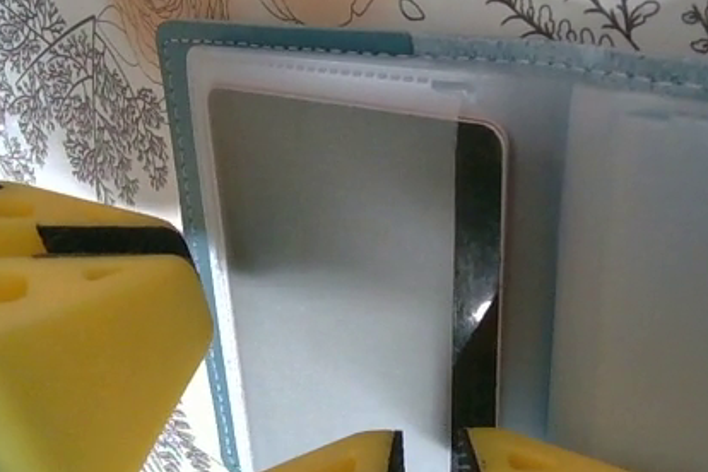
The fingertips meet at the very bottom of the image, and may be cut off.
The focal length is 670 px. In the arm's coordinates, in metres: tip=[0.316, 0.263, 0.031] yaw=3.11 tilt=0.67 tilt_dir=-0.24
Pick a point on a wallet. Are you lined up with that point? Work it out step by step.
Wallet: pixel (683, 272)
Where the gripper would land, going straight down: (466, 428)
Offset right in the image ≈ 0.029 m
Offset up in the image ≈ 0.033 m
Image right, in the arm's axes = (cos(yaw), sin(yaw)) = (cos(3.11), sin(3.11)) = (-1.000, 0.032)
Image up, in the arm's axes = (-sin(yaw), cos(yaw)) = (-0.032, -1.000)
Move = offset right · image right + offset up · image up = 0.029 · (-1.000, 0.032) + 0.033 · (-0.032, -1.000) = (-0.030, -0.032) m
New position = tip + move = (0.316, 0.263) + (-0.030, -0.032) = (0.286, 0.231) m
Length of the move = √((-0.030)² + (-0.032)²) = 0.044 m
Lined up (within 0.02 m)? 0.044 ≥ 0.02, so no
